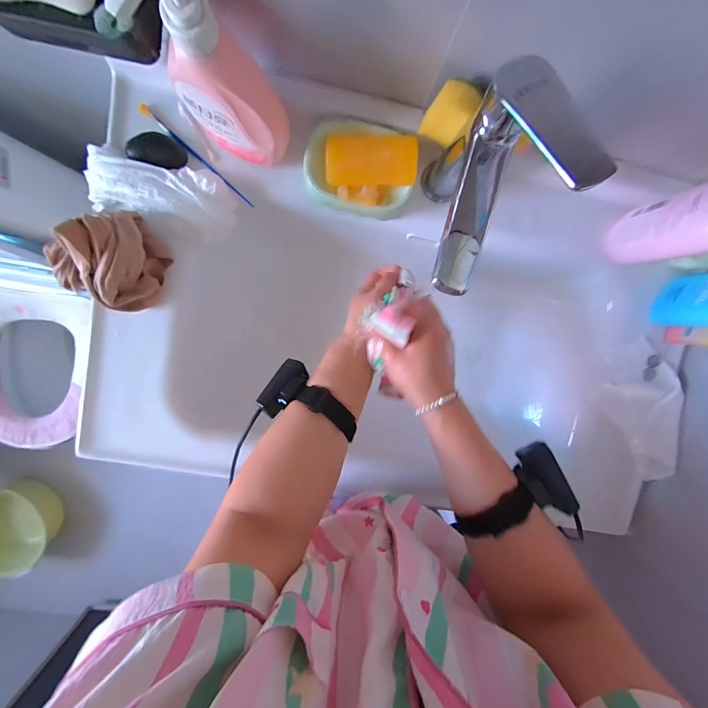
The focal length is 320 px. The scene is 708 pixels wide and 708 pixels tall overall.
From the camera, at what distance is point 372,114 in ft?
1.225

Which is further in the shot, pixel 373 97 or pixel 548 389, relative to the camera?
pixel 548 389

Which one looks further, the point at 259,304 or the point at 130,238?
the point at 259,304

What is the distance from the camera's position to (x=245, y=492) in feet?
0.937

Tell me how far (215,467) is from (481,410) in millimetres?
459

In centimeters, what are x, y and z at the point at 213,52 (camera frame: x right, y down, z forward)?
(-10.8, -23.2, 24.4)

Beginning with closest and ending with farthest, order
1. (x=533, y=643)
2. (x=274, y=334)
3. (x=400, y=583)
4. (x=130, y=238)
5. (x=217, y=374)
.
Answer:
(x=400, y=583) < (x=533, y=643) < (x=130, y=238) < (x=217, y=374) < (x=274, y=334)

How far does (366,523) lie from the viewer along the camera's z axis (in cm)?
34.0

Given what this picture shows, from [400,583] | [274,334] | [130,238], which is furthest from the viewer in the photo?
[274,334]

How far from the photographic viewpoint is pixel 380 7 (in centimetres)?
30.0

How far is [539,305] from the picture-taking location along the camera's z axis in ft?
1.739

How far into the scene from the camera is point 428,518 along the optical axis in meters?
0.409

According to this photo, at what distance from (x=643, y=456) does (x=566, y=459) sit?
10.3 cm

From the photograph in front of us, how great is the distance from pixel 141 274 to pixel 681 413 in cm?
74.5

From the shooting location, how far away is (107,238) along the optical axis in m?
0.322

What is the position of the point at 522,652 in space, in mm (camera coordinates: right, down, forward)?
(134, 237, 251)

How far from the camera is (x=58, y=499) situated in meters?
1.301

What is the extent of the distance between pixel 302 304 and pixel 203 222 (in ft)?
0.624

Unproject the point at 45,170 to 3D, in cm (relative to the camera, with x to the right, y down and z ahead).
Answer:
(-56.8, -33.8, 58.4)

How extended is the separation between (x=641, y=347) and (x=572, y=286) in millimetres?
128

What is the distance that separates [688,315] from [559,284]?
0.507 ft

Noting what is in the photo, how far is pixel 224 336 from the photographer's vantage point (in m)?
0.475
